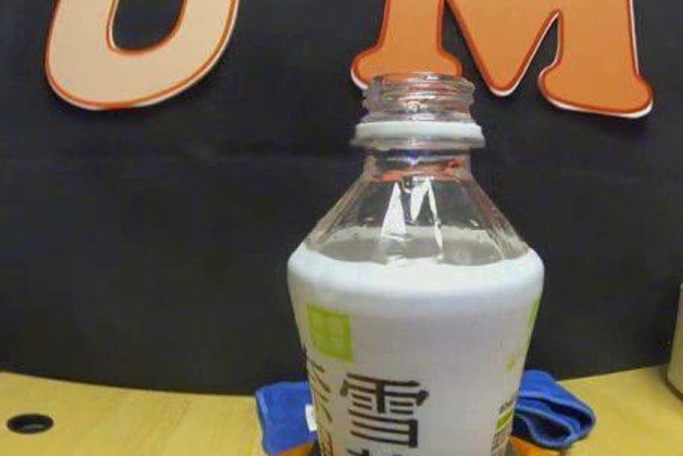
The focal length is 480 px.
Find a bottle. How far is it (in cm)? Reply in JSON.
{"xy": [416, 274], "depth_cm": 8.5}
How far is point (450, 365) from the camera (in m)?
0.088
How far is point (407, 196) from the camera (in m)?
0.096
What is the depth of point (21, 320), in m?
0.378
